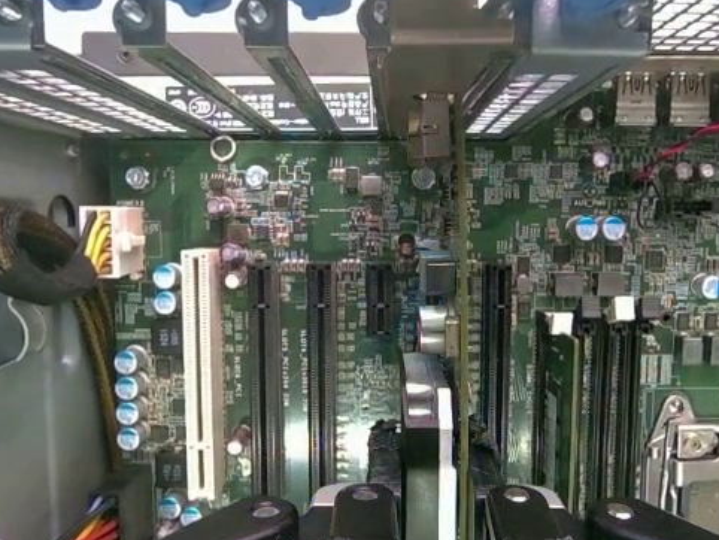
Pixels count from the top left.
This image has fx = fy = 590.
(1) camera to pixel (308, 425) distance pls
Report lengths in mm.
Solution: 213 mm.
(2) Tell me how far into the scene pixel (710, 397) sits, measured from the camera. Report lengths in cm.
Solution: 20.5 cm.
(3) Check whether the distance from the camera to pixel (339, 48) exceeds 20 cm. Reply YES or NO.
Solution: NO.
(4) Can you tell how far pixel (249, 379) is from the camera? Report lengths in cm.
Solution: 21.3 cm.
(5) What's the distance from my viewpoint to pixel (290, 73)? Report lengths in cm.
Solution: 12.0 cm.
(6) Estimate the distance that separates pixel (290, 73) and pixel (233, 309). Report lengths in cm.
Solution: 10.9 cm.
